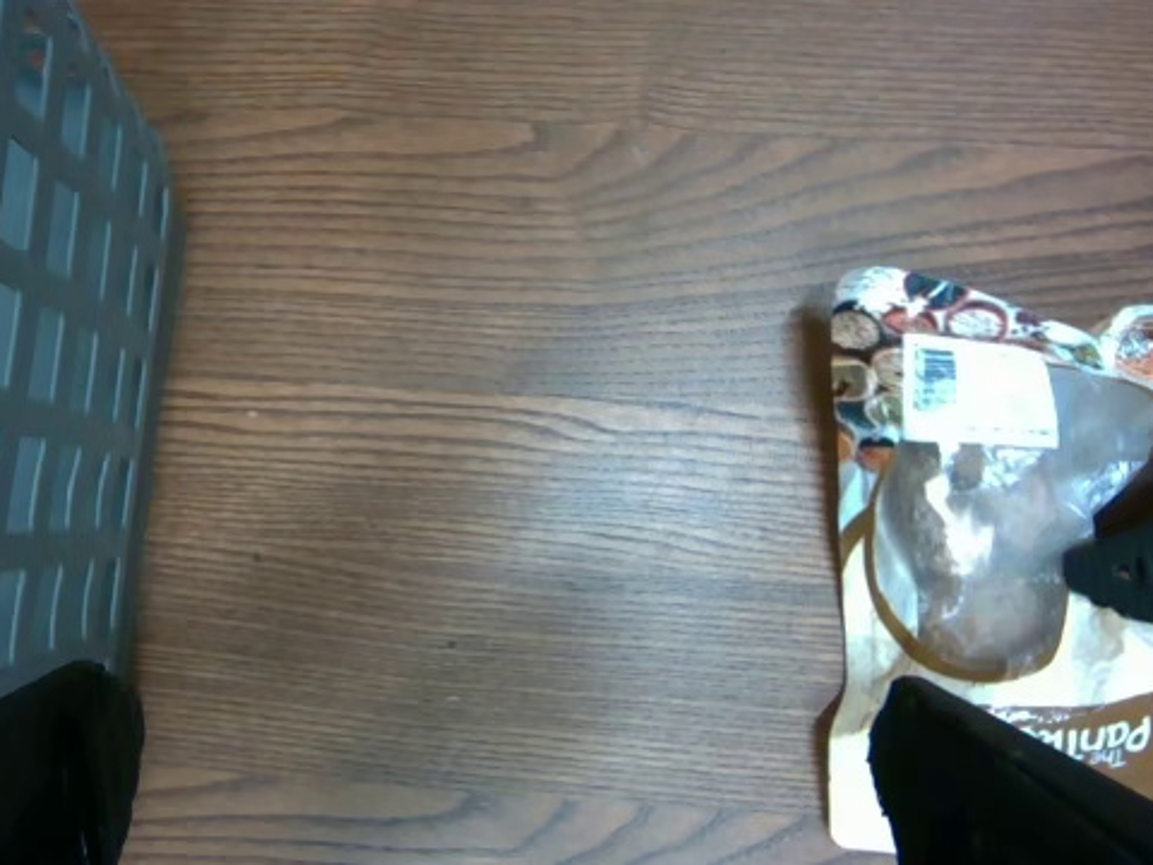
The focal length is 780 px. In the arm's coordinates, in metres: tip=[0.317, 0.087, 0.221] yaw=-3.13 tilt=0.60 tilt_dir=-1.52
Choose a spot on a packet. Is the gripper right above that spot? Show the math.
Packet: at (1010, 409)
Spot straight below the gripper: (511, 593)
Offset right in the picture ≈ 0.195 m
Offset up in the picture ≈ 0.073 m
Picture right, in the arm's axes = (cos(yaw), sin(yaw)) = (cos(-3.13), sin(-3.13)) = (-1.000, -0.012)
Picture up, in the arm's axes = (-sin(yaw), cos(yaw)) = (0.012, -1.000)
Move = offset right × picture right + offset up × picture up = 0.195 × (-1.000, -0.012) + 0.073 × (0.012, -1.000) = (-0.194, -0.075) m
New position = tip + move = (0.317, 0.087) + (-0.194, -0.075) = (0.123, 0.012) m
Distance to move = √((-0.194)² + (-0.075)²) = 0.208 m
Lined up (within 0.02 m)? 0.208 ≥ 0.02, so no
